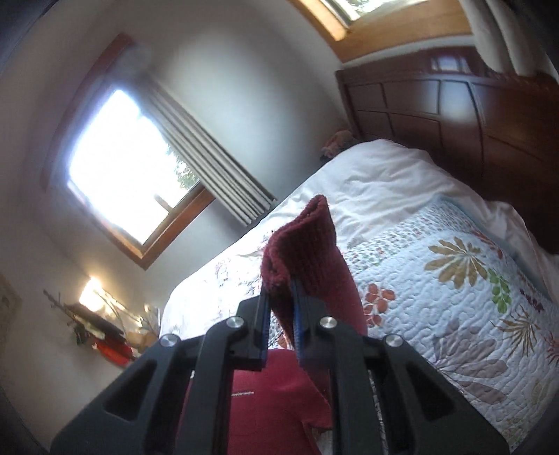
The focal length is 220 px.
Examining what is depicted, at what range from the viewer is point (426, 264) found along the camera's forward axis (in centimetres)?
32.8

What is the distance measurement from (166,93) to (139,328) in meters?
2.906

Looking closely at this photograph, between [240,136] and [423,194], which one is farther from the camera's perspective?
[240,136]

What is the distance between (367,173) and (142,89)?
1.788 m

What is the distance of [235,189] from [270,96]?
2.746 feet

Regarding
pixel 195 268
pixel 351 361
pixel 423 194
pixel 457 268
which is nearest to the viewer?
pixel 351 361

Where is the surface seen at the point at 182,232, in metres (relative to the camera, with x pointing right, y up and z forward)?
(-0.981, -0.025, 1.986)

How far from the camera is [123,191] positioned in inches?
70.87

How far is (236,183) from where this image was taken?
1713 millimetres

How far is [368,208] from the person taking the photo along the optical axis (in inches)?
27.86

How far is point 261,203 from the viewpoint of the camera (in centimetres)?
182.5

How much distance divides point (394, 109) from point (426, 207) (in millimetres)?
486

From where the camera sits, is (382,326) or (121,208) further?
(121,208)

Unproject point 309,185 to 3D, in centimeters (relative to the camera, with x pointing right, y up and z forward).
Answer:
(15.4, 23.1, 109.1)

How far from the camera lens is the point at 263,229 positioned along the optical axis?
1.214 m

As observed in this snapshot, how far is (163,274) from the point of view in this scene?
221.2 cm

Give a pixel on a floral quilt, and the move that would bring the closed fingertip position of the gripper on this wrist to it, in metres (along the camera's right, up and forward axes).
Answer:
[437,287], offset (0.267, -0.062, 0.154)

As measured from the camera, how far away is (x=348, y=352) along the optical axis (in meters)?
0.062
